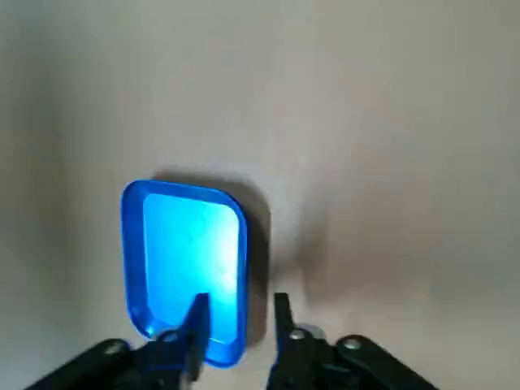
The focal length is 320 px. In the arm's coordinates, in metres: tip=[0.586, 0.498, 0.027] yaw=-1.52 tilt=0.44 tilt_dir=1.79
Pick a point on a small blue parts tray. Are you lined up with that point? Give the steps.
Small blue parts tray: at (184, 231)
Where the gripper would land: (262, 287)
Offset right in the picture ~ -0.045 m
Offset up in the picture ~ 0.029 m
Picture right, in the arm's axes = (cos(yaw), sin(yaw)) = (cos(-1.52), sin(-1.52)) = (0.051, -0.999)
Picture up, in the arm's axes = (-sin(yaw), cos(yaw)) = (0.999, 0.051)
Move = offset right * picture right + offset up * picture up = -0.045 * (0.051, -0.999) + 0.029 * (0.999, 0.051) = (0.027, 0.046) m
Goal = tip + move = (0.586, 0.498) + (0.027, 0.046) = (0.613, 0.544) m
Length of the move = sqrt(0.027**2 + 0.046**2) = 0.053 m
Lined up (within 0.02 m)? 0.053 >= 0.02, so no
